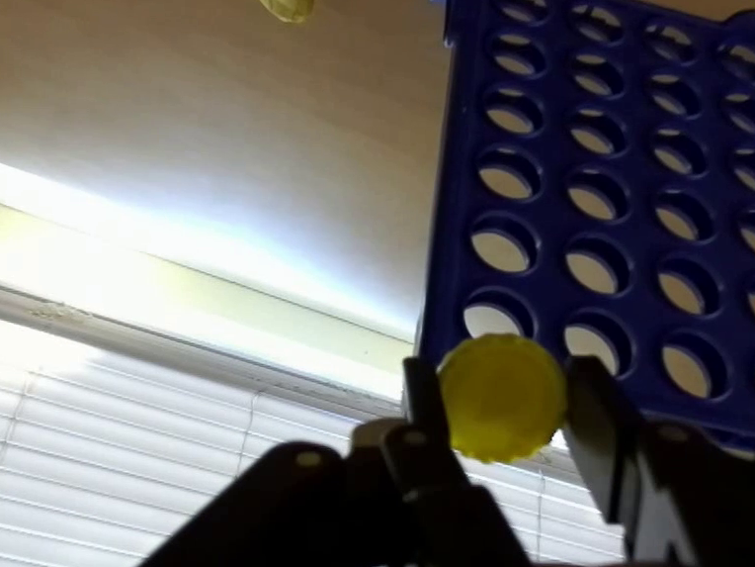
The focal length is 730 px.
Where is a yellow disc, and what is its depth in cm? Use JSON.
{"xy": [502, 407], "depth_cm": 15.7}
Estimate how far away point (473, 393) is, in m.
0.16
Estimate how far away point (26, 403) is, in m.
0.60
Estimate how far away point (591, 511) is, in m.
0.80
